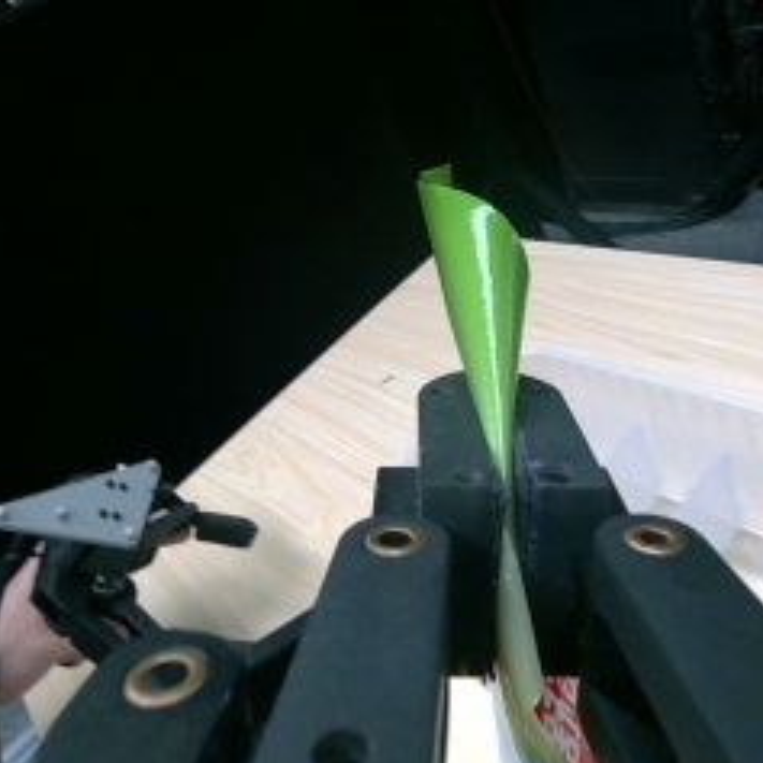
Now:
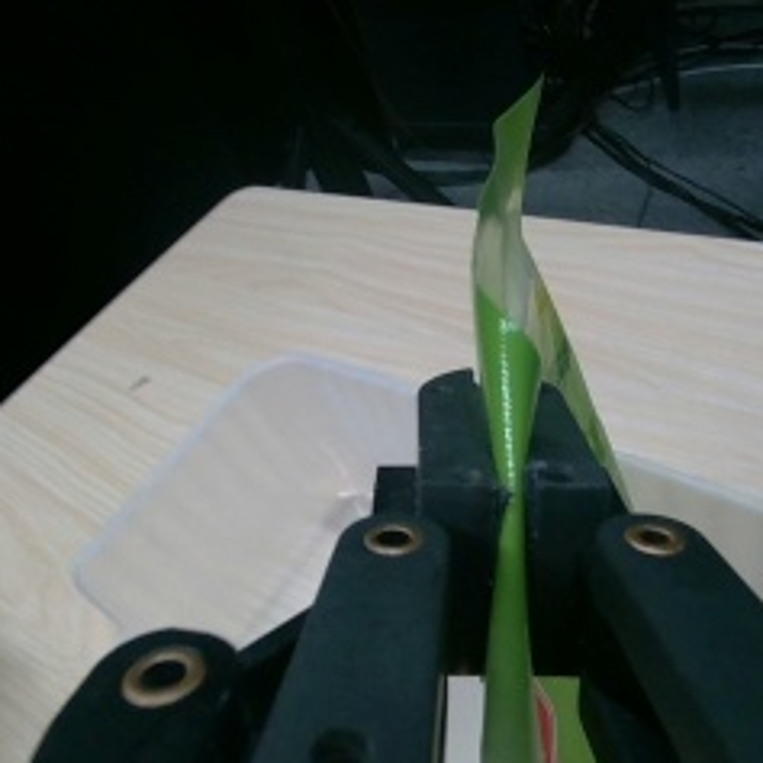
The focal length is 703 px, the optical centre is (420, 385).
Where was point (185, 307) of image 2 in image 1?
[418, 325]
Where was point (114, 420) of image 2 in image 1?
[368, 404]
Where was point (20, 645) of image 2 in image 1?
[312, 550]
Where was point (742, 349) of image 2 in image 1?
out of view
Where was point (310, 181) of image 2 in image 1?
hidden
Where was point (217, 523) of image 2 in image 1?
hidden
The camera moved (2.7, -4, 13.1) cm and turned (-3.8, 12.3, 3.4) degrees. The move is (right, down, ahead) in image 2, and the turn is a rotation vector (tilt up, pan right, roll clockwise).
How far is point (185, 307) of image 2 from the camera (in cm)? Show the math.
Same point in image 1: (418, 325)
Lens distortion: small
Corrected for the turn = (418, 325) rotated by (3.8, -12.3, -3.4) degrees = (259, 280)
Disparity in x = 259 - 185 = 74 px
Pixels from centre = 259 - 420 = -161 px
Depth = (focal length * move right - pixels from centre * move ahead) / disparity = (703 * 2.7 - (-161) * 13.1) / 74 = (1898.1 - (-2109.1)) / 74 = 4007.2 / 74 = 54.2 cm
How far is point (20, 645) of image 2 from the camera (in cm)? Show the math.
Same point in image 1: (312, 550)
Lens distortion: small
Corrected for the turn = (312, 550) rotated by (3.8, -12.3, -3.4) degrees = (162, 520)
Disparity in x = 162 - 20 = 142 px
Pixels from centre = 162 - 420 = -258 px
Depth = (focal length * move right - pixels from centre * move ahead) / disparity = (703 * 2.7 - (-258) * 13.1) / 142 = (1898.1 - (-3379.8)) / 142 = 5277.9 / 142 = 37.2 cm
